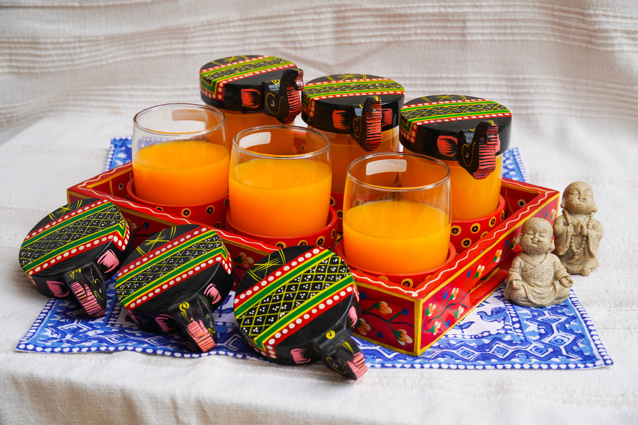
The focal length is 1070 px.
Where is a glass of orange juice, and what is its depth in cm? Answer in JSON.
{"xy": [397, 213], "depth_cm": 79.8}
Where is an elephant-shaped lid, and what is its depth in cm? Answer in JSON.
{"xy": [302, 310], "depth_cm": 76.2}
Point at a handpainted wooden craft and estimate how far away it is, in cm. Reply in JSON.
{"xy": [377, 294], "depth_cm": 78.0}
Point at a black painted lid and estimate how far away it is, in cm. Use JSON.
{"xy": [456, 130], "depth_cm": 82.7}
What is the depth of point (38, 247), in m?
0.859
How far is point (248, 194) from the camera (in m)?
0.844
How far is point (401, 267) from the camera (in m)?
0.801
